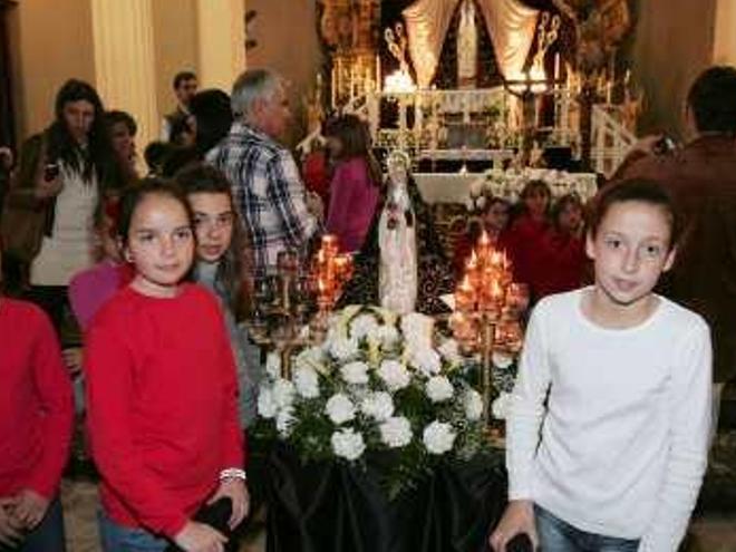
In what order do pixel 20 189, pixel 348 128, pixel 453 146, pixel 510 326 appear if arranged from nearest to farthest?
pixel 510 326, pixel 20 189, pixel 348 128, pixel 453 146

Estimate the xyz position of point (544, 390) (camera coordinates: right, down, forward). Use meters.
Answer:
(0.41, 0.27, 1.88)

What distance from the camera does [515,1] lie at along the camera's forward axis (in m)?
15.7

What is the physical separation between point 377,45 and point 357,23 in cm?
61

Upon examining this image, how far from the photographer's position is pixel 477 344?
100 inches

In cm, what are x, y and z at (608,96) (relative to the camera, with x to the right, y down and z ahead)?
(384, -287, 1284)

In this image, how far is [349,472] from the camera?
2478 mm

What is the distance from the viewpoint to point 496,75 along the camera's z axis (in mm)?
15972

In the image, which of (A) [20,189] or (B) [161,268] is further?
(A) [20,189]

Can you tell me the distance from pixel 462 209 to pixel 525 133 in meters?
3.24

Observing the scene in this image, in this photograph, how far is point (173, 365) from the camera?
1.88 m

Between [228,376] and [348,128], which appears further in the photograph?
[348,128]

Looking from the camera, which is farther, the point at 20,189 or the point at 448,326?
the point at 20,189

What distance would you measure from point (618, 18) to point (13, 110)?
10.8m

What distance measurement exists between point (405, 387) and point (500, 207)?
10.6 ft

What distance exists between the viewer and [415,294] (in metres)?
4.41

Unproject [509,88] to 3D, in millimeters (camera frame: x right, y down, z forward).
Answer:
(2041, -2710, 11637)

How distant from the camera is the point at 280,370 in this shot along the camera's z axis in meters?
2.57

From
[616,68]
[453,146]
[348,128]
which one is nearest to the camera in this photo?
[348,128]

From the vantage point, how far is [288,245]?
3.63 m

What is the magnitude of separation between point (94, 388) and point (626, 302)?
1.19m

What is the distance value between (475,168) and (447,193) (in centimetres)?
265

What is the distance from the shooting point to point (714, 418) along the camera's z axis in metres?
3.13
